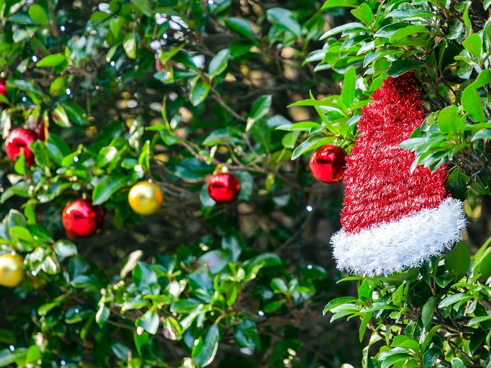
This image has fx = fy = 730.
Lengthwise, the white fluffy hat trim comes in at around nineteen centimetres.
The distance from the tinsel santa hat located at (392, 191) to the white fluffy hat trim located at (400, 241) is nine centimetres.
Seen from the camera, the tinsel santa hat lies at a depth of one hundred eight centimetres.
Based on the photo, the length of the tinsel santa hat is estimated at twenty-nine centimetres.
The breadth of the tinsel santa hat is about seventeen centimetres.
